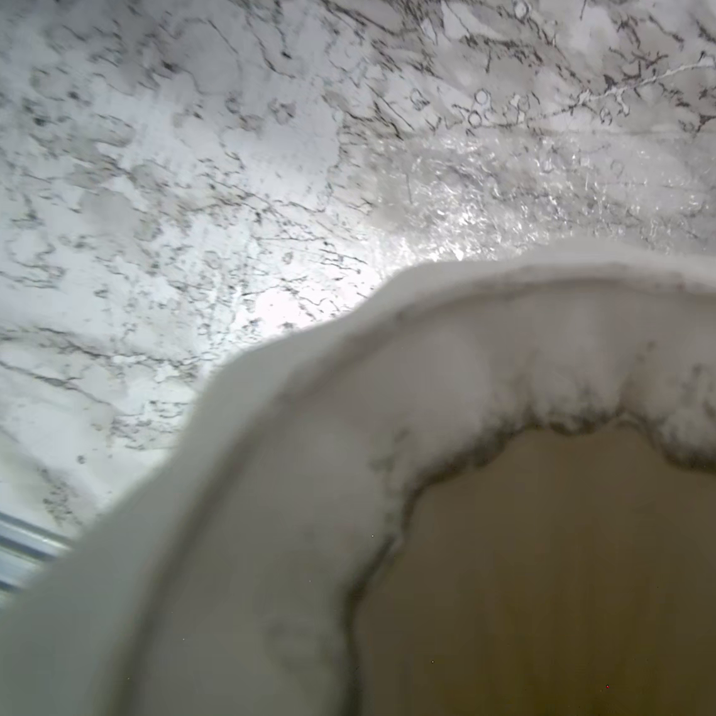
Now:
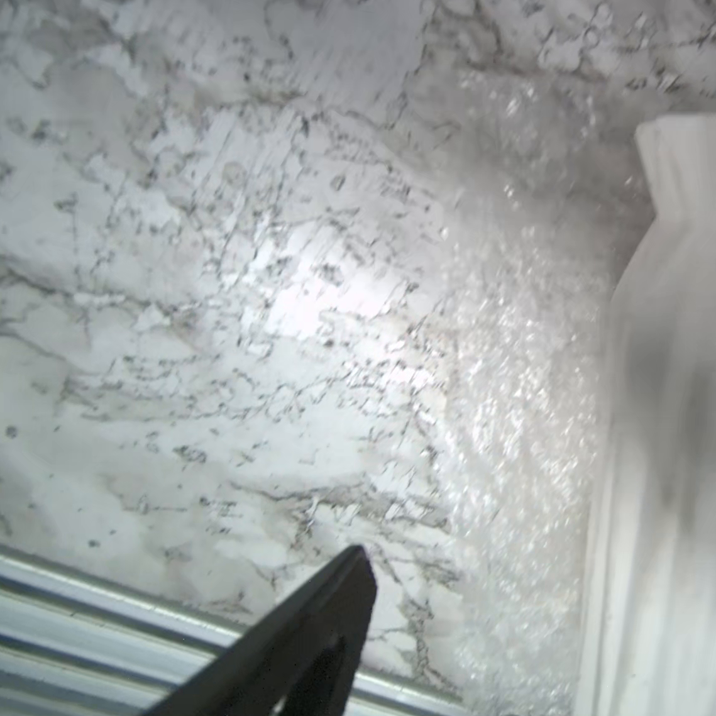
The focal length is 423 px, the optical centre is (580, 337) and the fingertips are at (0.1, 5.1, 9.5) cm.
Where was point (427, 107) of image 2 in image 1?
[348, 192]
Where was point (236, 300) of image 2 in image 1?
[224, 354]
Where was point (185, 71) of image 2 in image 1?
[170, 188]
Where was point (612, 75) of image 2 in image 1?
[497, 147]
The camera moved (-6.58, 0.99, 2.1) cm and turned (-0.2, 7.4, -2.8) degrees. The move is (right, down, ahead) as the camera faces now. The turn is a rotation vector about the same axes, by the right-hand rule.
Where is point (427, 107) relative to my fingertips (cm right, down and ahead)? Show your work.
Same point in image 1: (348, 192)
Lens distortion: small
Corrected for the turn = (348, 192) rotated by (0.2, -7.4, 2.8) degrees = (279, 164)
Parallax in x = 279 - 427 = -148 px
Pixels from centre = 279 - 580 = -301 px
Depth = (focal length · move right - pixels from centre · move ahead) / parallax = (423 · (-6.58) - (-301) · 2.1) / (-148) = (-2783.34 - (-632.1)) / (-148) = -2151.24 / (-148) = 14.5 cm
Right of the camera ≈ -5.2 cm
Down from the camera ≈ -7.3 cm
Offset = (right, down, depth) - fingertips = (-5.2, -7.3, 14.5) - (0.1, 5.1, 9.5) = (-5.3, -12.4, 5.0) cm
Between the fingers? no
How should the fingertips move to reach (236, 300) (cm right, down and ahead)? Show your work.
Same point in image 1: (224, 354)
Lens distortion: small
Corrected for the turn = (224, 354) rotated by (0.2, -7.4, 2.8) degrees = (118, 334)
Parallax in x = 118 - 236 = -118 px
Pixels from centre = 118 - 580 = -462 px
Depth = (focal length · move right - pixels from centre · move ahead) / parallax = (423 · (-6.58) - (-462) · 2.1) / (-118) = (-2783.34 - (-970.2)) / (-118) = -1813.14 / (-118) = 15.4 cm
Right of the camera = (x - centre x) · depth / focal length = (236 - 580) · 15.4 / 423 = -12.5 cm
Down from the camera = (y - centre y) · depth / focal length = (300 - 337) · 15.4 / 423 = -1.3 cm
Offset = (right, down, depth) - fingertips = (-12.5, -1.3, 15.4) - (0.1, 5.1, 9.5) = (-12.6, -6.4, 5.9) cm
Between the fingers? no
